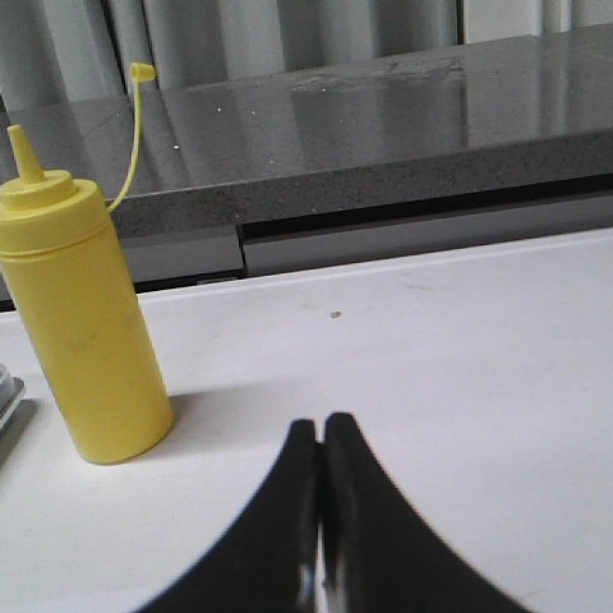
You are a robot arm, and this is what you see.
Ignoring sideways offset, the seasoning @ 82,333 is ahead of the fingertips along the gripper's pointing direction by 20.7 centimetres.
Relative to my fingers, the seasoning @ 82,333 is on my left.
